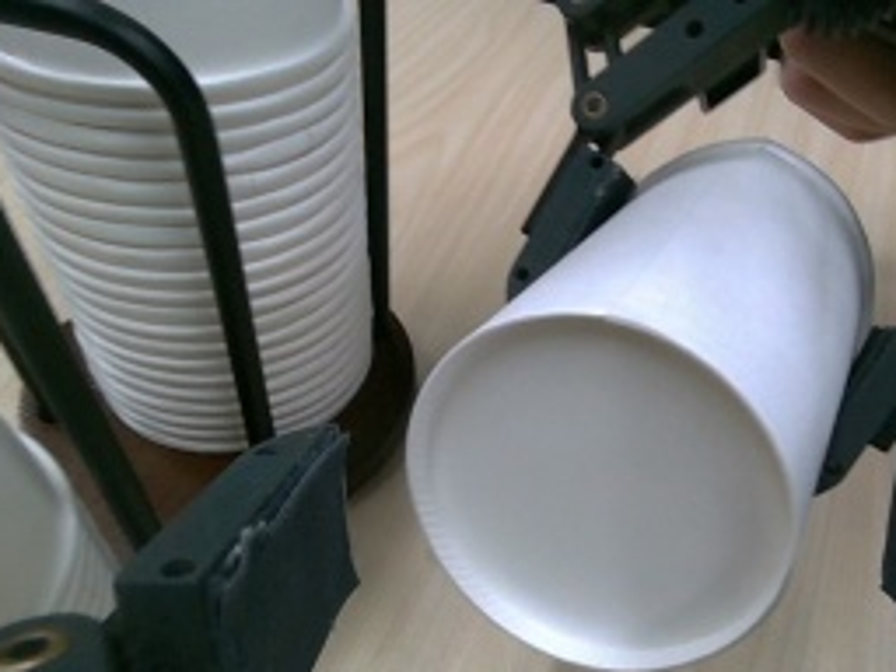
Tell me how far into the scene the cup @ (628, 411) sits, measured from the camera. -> About 9.4 cm from the camera.
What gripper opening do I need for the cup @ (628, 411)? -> The cup @ (628, 411): about 4.7 cm.
